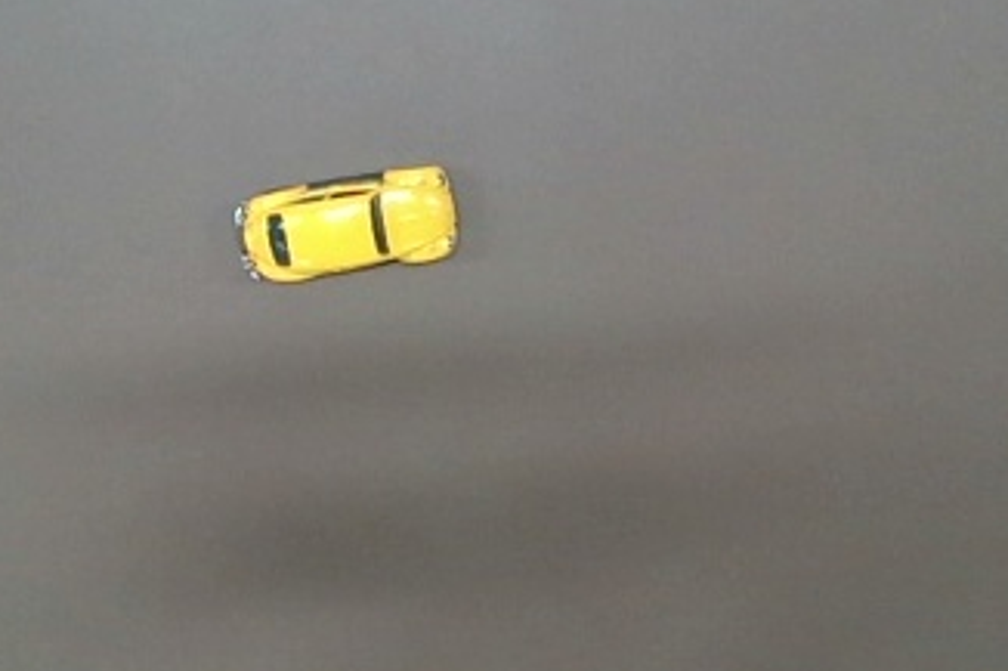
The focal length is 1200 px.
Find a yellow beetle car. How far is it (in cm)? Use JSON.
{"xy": [338, 227], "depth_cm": 58.2}
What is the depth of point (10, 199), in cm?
60.8
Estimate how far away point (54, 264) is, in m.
0.617
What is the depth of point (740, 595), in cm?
66.6
